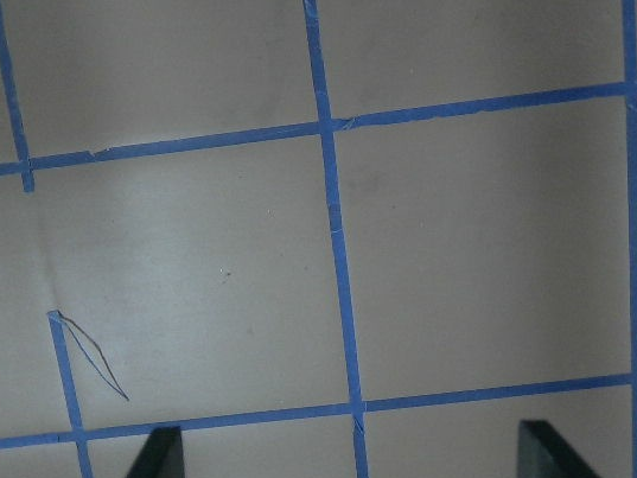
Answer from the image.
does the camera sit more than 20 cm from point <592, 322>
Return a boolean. true
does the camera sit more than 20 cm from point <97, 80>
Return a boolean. true
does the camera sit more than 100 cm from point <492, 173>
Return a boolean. false
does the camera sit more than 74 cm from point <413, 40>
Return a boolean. false
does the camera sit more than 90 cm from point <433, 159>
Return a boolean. false
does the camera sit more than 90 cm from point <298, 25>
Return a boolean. false
